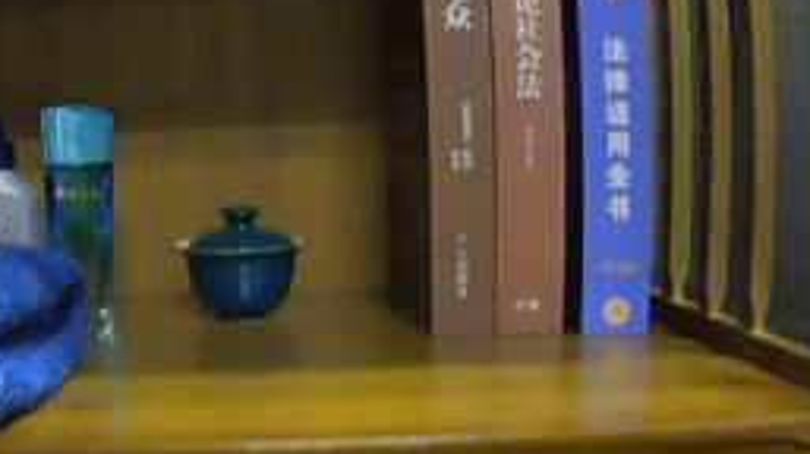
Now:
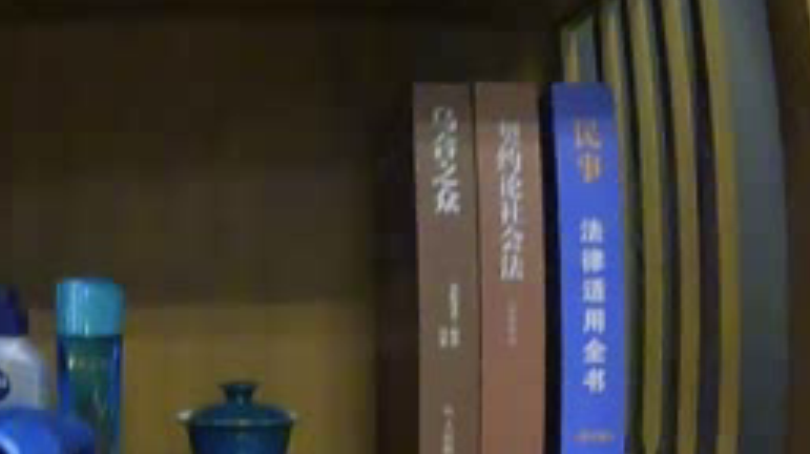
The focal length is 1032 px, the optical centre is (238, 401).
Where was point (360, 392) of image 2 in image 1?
[370, 215]
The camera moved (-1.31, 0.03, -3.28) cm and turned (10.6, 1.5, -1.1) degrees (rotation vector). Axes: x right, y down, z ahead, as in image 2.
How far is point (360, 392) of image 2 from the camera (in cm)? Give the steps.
In image 1: (370, 215)
Lens distortion: too large to triangulate
Depth ≈ 73.4 cm
